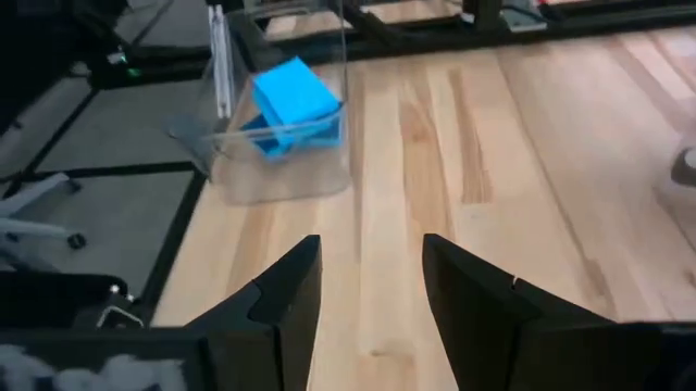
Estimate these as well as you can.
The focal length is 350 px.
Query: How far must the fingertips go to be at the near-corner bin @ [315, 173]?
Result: 29.4 centimetres.
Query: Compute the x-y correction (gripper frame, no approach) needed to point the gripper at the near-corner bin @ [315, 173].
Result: 4.5 centimetres left, then 6.3 centimetres down.
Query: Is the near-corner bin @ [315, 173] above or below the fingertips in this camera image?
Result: Above.
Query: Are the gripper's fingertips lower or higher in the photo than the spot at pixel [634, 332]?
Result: Higher.
